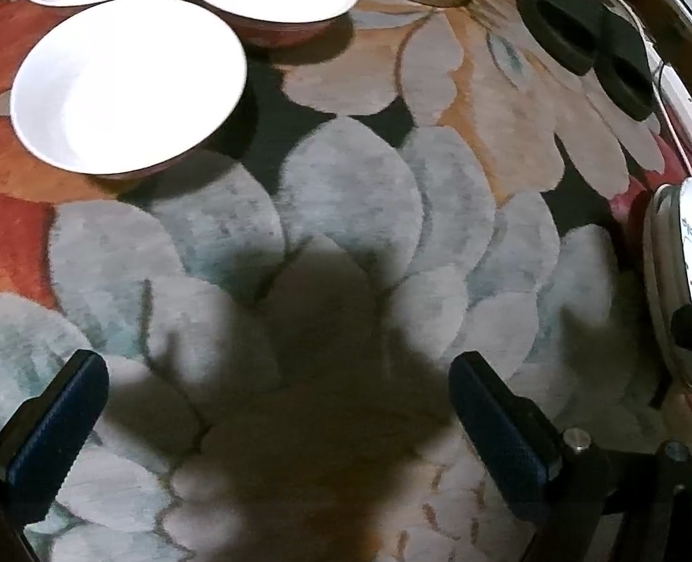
[INFO] estimated 3D distance, the point at (154, 534) to the point at (379, 270) (meters): 0.17
[INFO] camera range gap the point at (565, 223) over the point at (400, 221) (meters): 0.04
[INFO] estimated depth of the point at (154, 534) (meters): 0.15
[INFO] the point at (479, 160) depth estimate (meters): 0.25
[INFO] sensor-to-point at (379, 270) distance (meters): 0.21
